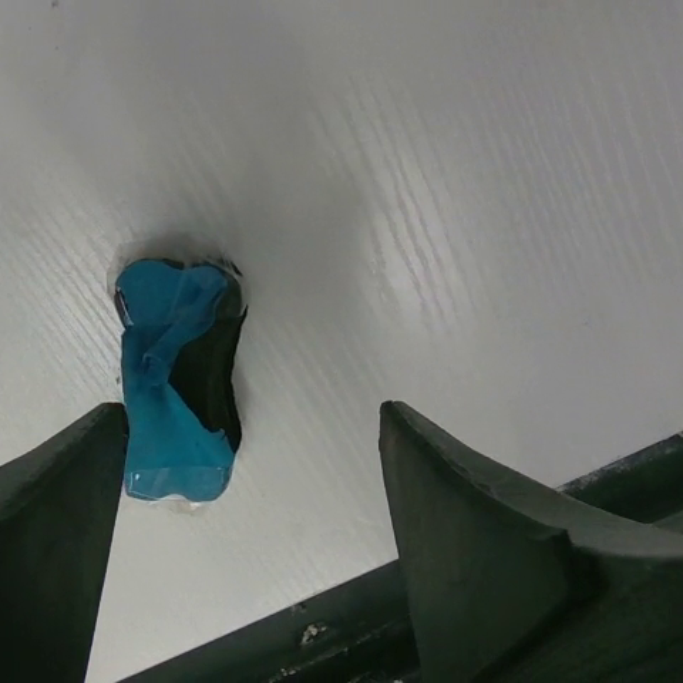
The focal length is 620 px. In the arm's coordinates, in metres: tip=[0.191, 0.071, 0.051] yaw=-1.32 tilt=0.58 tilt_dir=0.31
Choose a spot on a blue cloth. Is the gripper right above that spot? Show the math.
Blue cloth: pixel (177, 456)
Where the gripper would land: (256, 352)
Offset right in the picture ≈ -0.021 m
Offset up in the picture ≈ -0.023 m
Picture right, in the arm's axes = (cos(yaw), sin(yaw)) = (cos(-1.32), sin(-1.32)) = (0.248, -0.969)
Picture up, in the arm's axes = (-sin(yaw), cos(yaw)) = (0.969, 0.248)
Move = offset right × picture right + offset up × picture up = -0.021 × (0.248, -0.969) + (-0.023) × (0.969, 0.248) = (-0.027, 0.015) m
Target = tip + move = (0.191, 0.071) + (-0.027, 0.015) = (0.164, 0.086) m
Distance to move = √((-0.027)² + 0.015²) = 0.031 m
Lined up (within 0.02 m)? 0.031 ≥ 0.02, so no
